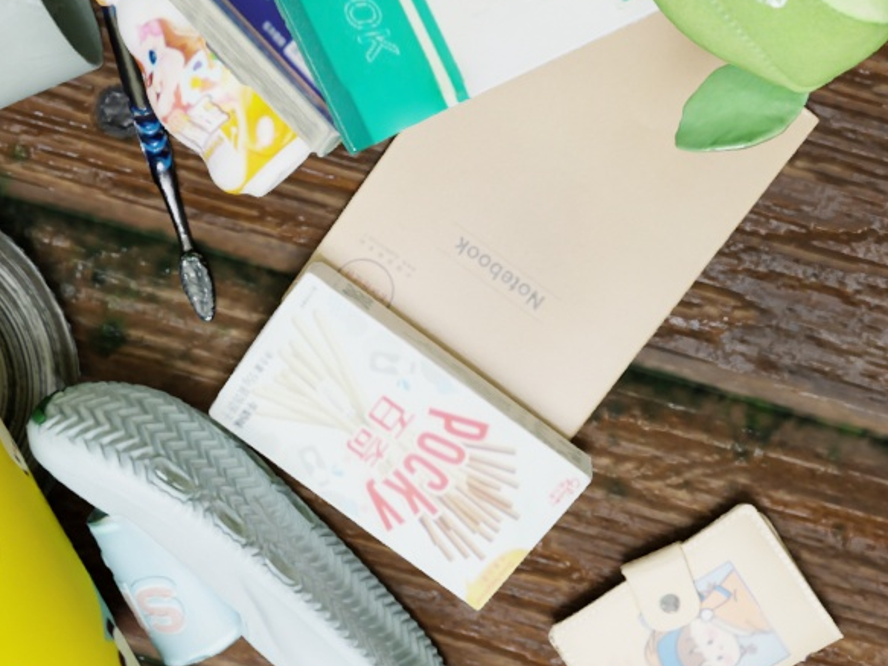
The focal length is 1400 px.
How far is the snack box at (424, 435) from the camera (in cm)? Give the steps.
Edges: (261, 332), (542, 539)
True span ≈ 15.8 cm
Span in the image = √((542 − 261)² + (539 − 332)²) = 349 px
Depth = focal length × true span ÷ span in the image = 1400 × 15.8 ÷ 349 = 63.4 cm
